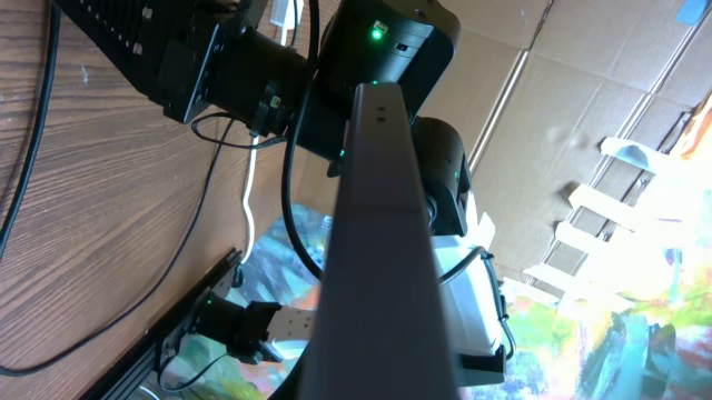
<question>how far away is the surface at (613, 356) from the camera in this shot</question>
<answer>Approx. 108.1cm</answer>
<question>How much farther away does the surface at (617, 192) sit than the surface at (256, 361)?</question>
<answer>Approx. 37.1cm</answer>
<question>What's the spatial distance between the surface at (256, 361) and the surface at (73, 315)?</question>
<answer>Approx. 26.5cm</answer>
